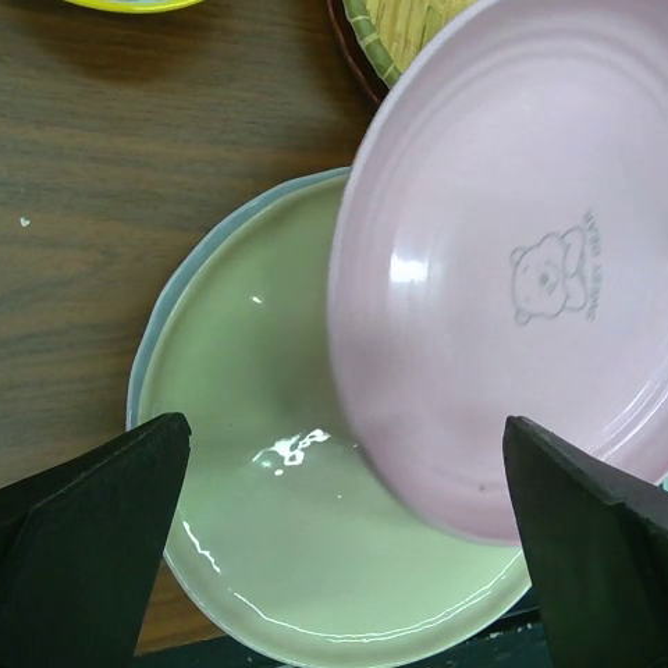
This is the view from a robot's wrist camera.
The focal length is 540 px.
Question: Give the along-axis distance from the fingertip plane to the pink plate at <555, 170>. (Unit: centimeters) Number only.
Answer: 9.5

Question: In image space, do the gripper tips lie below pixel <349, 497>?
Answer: no

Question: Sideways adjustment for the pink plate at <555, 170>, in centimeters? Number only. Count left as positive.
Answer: -7.4

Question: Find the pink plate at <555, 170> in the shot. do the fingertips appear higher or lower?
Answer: lower

